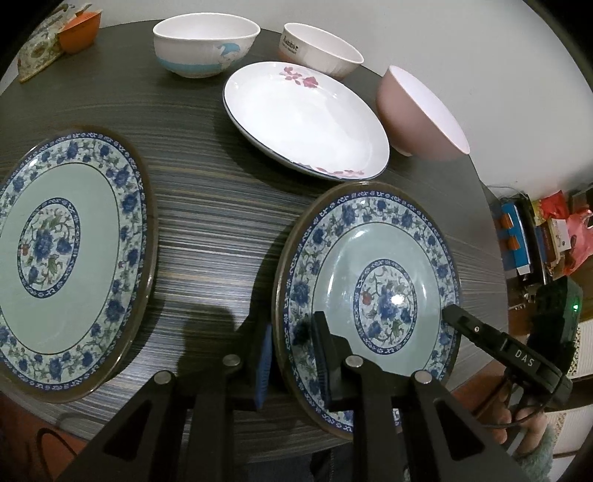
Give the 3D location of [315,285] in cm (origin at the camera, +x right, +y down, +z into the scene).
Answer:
(1.3, 1.9, 14.2)

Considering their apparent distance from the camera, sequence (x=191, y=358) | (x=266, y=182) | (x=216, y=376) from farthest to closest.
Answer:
(x=266, y=182) → (x=191, y=358) → (x=216, y=376)

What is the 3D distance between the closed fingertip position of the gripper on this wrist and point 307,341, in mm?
18

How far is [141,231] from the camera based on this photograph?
109 mm

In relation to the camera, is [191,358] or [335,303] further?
[335,303]

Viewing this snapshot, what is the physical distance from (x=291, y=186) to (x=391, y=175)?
0.136 m

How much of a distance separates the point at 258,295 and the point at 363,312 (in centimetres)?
7.6

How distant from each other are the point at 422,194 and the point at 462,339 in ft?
0.662

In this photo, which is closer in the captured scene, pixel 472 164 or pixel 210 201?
pixel 210 201

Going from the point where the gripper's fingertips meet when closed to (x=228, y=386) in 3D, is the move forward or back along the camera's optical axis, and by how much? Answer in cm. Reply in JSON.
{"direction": "back", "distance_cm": 6.5}

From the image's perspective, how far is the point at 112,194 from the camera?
0.112 metres

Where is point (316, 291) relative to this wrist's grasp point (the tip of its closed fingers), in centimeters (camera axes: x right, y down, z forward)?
(1.3, -1.2, 1.1)

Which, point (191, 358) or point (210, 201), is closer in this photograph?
point (191, 358)

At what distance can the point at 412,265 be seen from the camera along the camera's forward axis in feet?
0.615

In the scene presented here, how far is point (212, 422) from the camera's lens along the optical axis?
0.047 m

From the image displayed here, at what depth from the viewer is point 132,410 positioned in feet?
0.146

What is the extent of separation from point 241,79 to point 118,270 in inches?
7.40

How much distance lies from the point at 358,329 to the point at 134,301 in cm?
14.5

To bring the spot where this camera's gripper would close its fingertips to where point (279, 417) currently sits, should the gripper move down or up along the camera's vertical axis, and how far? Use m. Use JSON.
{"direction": "down", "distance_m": 0.076}

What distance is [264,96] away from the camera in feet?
0.611

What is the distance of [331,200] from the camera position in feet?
0.476

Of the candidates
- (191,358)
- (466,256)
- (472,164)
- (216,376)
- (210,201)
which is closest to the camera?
(216,376)

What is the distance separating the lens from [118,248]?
0.107 m

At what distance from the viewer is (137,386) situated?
0.098 m

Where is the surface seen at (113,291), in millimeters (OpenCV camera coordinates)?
(-105, 21, 100)

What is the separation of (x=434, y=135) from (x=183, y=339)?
0.286m

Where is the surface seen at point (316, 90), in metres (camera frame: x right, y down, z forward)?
(0.025, -0.194, 0.217)
